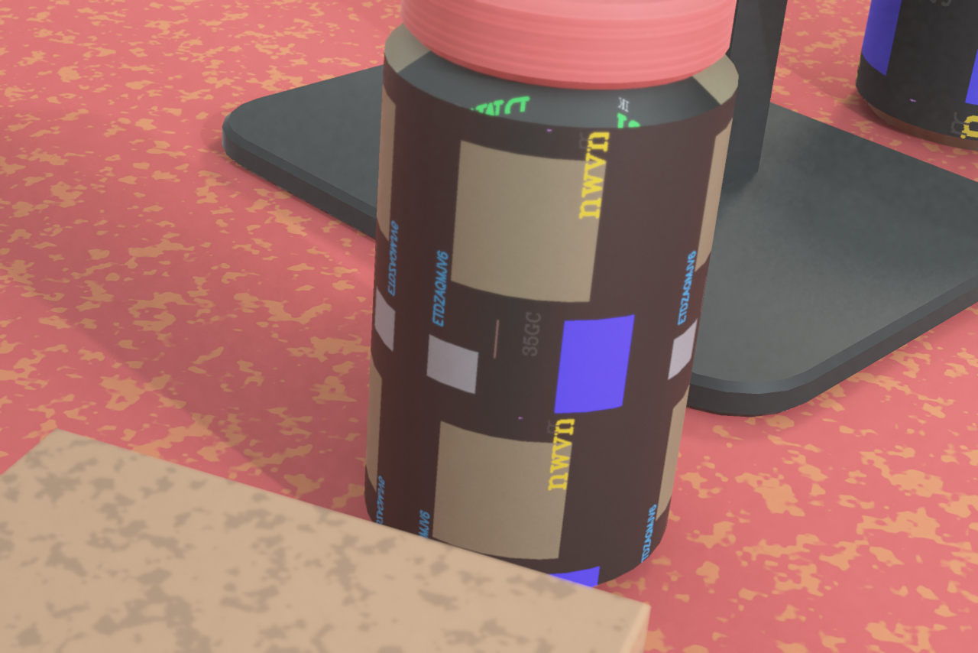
### How far away from the viewer does the surface at <791, 502> sit? (Unit: meters)
0.363 metres

### How far away from the viewer does the surface at <903, 423> sit? (Unit: meters)
0.396 metres

### How far away from the viewer does the surface at <551, 569> sit? (Unit: meters)
0.316 metres

### How far away from the viewer does the surface at <844, 291> sit? (Unit: meters)
0.434 metres

### How far away from the viewer does the surface at <594, 559> sit? (Unit: meters)
0.319 metres

### How far away from the viewer does the surface at <43, 199> sit? (Unit: meters)
0.468 metres

### If I'm looking through this camera, how far away is the surface at <969, 161>? (Unit: meters)
0.547 metres

### Can you measure the surface at <551, 569> to the surface at <791, 502>? (Unit: meters)
0.074 metres

